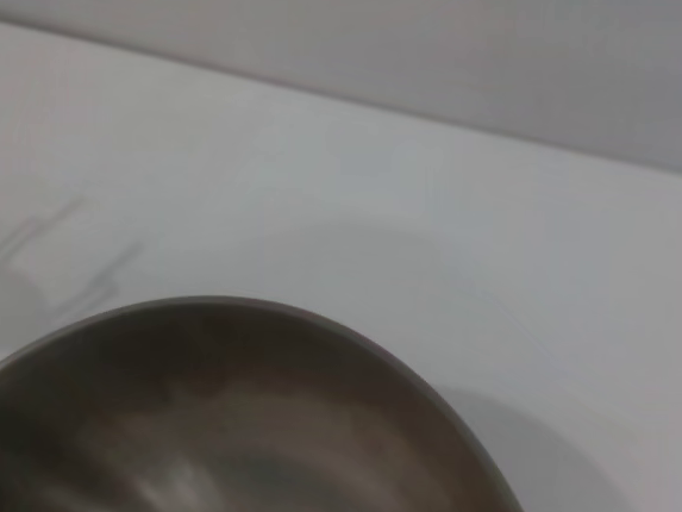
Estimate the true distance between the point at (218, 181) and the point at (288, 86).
0.086 meters

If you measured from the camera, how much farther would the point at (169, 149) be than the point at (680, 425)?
0.144 meters

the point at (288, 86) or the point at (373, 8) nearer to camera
the point at (373, 8)

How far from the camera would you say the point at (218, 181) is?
0.437 meters

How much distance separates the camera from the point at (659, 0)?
0.328 meters

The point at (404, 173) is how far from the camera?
0.425 meters

